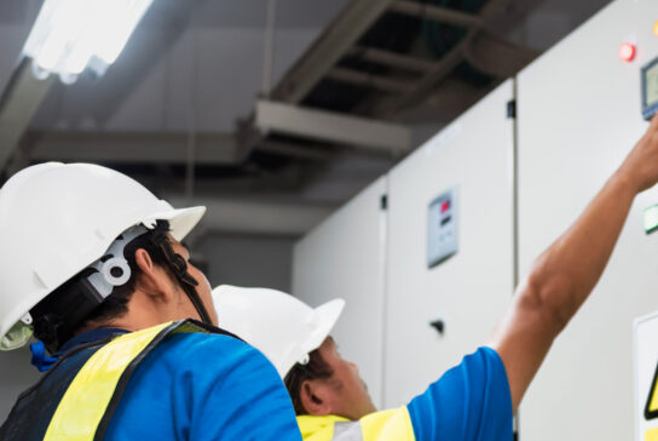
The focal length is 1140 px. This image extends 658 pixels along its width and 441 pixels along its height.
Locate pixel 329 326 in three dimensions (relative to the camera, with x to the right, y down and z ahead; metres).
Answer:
(0.00, 0.19, 2.08)

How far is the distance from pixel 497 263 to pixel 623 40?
632mm

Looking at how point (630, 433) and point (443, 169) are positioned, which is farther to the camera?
point (443, 169)

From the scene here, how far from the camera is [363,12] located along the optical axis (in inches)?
143

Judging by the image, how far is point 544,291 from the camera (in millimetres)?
1885

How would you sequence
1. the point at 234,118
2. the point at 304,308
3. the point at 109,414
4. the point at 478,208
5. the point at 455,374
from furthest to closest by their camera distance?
the point at 234,118, the point at 478,208, the point at 304,308, the point at 455,374, the point at 109,414

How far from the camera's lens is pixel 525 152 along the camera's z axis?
2613mm

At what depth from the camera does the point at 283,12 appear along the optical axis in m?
4.45

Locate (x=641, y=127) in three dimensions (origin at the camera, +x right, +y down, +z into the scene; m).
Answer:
(0.61, -0.18, 2.18)

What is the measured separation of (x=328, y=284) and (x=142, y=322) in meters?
2.45

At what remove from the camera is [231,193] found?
478 cm

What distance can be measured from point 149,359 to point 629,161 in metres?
1.19

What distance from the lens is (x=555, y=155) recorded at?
2485 millimetres

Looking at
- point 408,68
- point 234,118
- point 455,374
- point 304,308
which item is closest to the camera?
point 455,374

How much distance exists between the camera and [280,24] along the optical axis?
452 cm

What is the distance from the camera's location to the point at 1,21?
439 cm

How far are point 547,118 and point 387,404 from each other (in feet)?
3.34

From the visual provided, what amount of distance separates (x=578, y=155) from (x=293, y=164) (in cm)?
234

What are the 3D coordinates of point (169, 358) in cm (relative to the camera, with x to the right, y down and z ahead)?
(-15, 13, 110)

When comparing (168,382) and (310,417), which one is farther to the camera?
(310,417)

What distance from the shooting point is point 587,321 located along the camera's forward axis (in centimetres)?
226

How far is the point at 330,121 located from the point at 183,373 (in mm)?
2781
